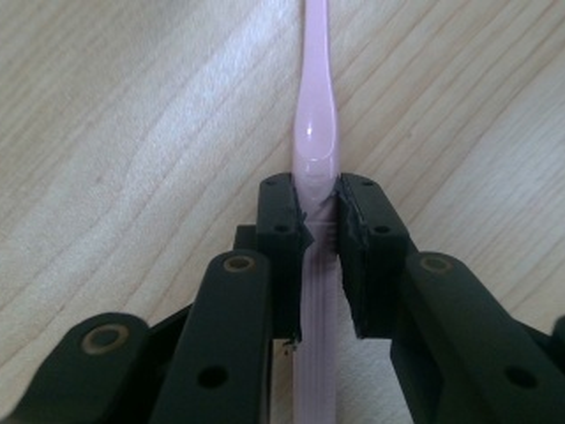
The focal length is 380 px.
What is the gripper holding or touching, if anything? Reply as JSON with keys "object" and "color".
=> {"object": "slim plastic handle, looks like a toothbrush", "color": "light pink"}
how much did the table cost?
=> Can't tell the table's price from a photo.
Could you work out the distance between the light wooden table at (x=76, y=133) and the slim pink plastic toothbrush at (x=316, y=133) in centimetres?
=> 6.8 centimetres.
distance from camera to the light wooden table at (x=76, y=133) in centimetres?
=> 10.9 centimetres.
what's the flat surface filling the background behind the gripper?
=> a light wood-grain surface
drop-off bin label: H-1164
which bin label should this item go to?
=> It should go to the bin labelled H-1164.
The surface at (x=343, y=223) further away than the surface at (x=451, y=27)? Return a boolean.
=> False
